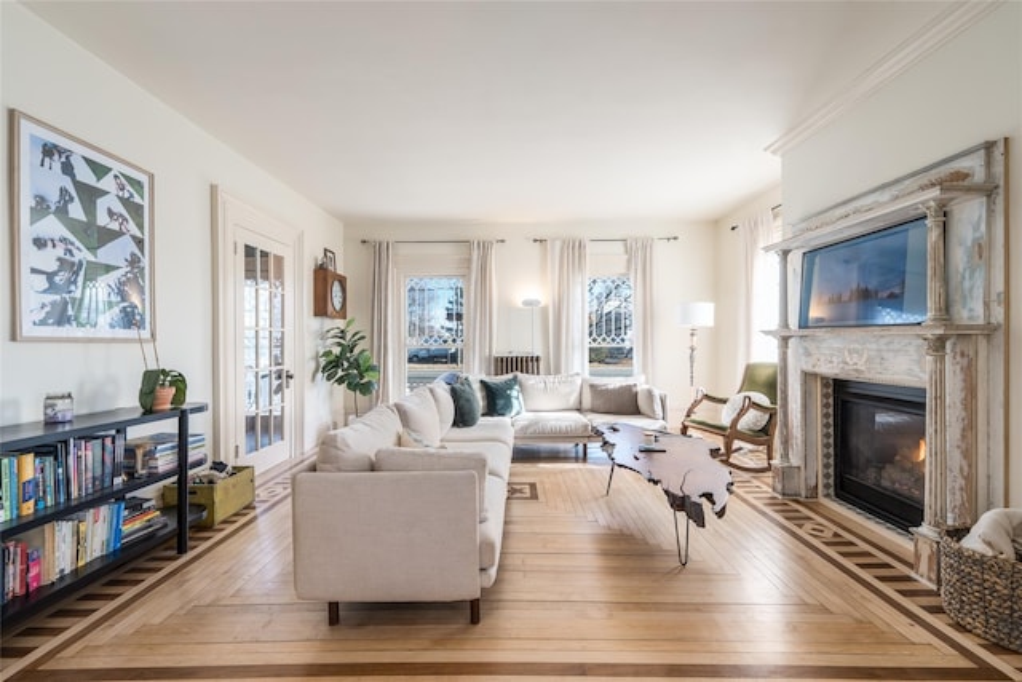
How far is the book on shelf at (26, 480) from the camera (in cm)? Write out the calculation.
Opposite edges: (26, 453), (26, 515)
Actual size: about 26.1 cm
Size in the image = 515 - 453 = 62 px
Focal length: about 470 px
Distance from the camera = focal length * actual size / size in the image = 470 * 26.1 / 62 = 197.9 cm
